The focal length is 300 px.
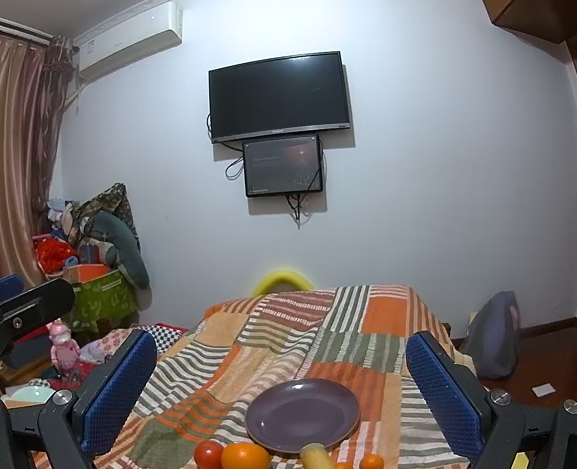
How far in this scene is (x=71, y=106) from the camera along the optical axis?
5.549ft

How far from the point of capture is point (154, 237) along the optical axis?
1.69 meters

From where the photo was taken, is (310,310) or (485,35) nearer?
(310,310)

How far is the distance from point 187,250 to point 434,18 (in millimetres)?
2052

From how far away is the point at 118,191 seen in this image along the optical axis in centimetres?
159.7

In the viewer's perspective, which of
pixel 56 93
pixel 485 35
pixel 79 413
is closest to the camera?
pixel 79 413

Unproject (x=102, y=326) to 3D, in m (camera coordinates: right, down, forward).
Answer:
(-0.850, 0.407, 1.115)

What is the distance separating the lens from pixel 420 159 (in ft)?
4.59

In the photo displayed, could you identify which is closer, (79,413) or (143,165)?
(79,413)

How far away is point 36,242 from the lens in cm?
143.9

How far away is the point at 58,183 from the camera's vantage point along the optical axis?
175.0cm

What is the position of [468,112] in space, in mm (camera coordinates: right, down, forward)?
(986, -680, 1314)

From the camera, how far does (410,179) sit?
56.02 inches

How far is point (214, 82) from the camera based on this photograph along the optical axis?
1.44 meters

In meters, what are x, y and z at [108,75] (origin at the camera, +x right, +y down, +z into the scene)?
(-1.268, -1.161, 1.615)

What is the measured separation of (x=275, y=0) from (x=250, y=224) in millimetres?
1390

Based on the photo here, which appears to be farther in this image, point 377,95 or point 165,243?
point 165,243

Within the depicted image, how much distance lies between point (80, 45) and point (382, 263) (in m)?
2.69

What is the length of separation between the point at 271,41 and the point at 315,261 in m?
1.27

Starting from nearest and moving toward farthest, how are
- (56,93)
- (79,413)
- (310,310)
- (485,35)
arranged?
(79,413), (310,310), (485,35), (56,93)

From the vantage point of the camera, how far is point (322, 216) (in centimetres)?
152.2

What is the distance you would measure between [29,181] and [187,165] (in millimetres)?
1172

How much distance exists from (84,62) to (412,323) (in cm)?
245.7
